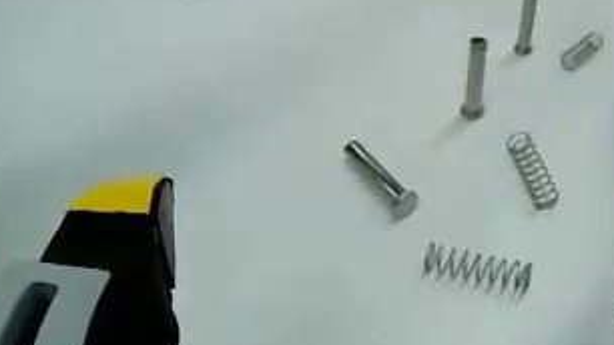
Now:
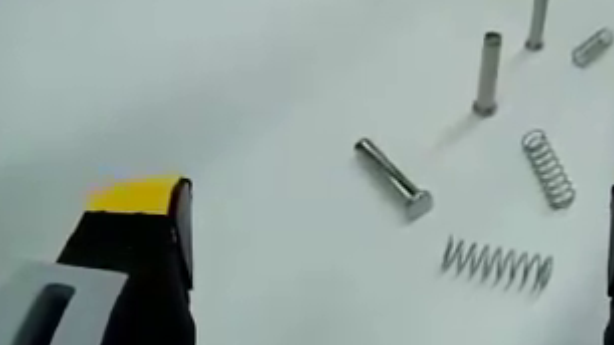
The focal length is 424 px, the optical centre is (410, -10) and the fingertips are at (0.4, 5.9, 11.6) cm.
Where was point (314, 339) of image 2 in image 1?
[299, 339]
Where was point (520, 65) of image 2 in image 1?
[509, 68]
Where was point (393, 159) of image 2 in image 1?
[381, 160]
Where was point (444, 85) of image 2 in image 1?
[432, 89]
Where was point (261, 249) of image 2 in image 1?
[249, 251]
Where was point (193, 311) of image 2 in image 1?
[176, 310]
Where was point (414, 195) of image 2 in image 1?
[400, 195]
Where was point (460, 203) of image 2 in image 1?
[445, 204]
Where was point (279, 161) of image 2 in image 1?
[269, 164]
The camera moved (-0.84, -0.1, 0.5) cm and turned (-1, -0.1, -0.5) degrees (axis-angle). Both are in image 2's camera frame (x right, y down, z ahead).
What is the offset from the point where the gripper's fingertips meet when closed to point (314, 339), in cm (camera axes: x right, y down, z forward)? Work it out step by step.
Match in image 1: (299, 339)
Lens distortion: too large to triangulate
Depth ≈ 13.1 cm
Right of the camera ≈ -4.1 cm
Down from the camera ≈ 14.9 cm
From the fingertips = (right, down, depth) - fingertips = (-4.1, 14.9, 13.1) - (0.4, 5.9, 11.6) = (-4.5, 9.0, 1.5) cm
Is that point where the fingertips would close? no
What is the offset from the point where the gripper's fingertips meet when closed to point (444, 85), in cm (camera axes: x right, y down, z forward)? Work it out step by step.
Match in image 1: (432, 89)
Lens distortion: small
Without the rotation = (432, 89) rotated by (1, 0.1, 0.5) degrees = (432, 81)
Disparity in x = 432 - 444 = -12 px
Pixels from centre = 432 - 410 = 22 px
Depth = (focal length * move right - pixels from centre * move ahead) / disparity = (424 * (-0.84) - 22 * 0.5) / (-12) = (-356.16 - 11) / (-12) = -367.16 / (-12) = 30.6 cm
Right of the camera ≈ 2.5 cm
Down from the camera ≈ 7.0 cm
From the fingertips = (right, down, depth) - fingertips = (2.5, 7.0, 30.6) - (0.4, 5.9, 11.6) = (2.1, 1.1, 19.0) cm
Is that point where the fingertips would close? no
